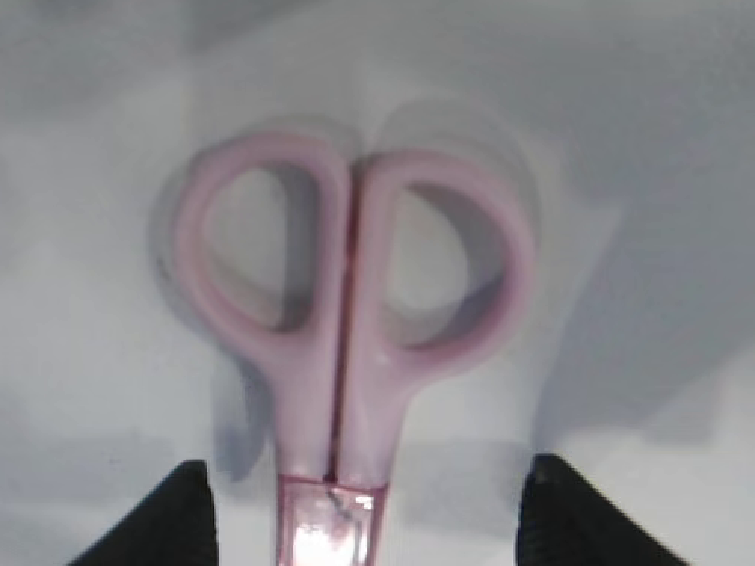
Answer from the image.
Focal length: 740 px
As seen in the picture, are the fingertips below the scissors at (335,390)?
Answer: yes
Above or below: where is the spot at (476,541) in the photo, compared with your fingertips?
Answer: below
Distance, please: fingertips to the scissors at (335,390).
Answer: 0.02 metres
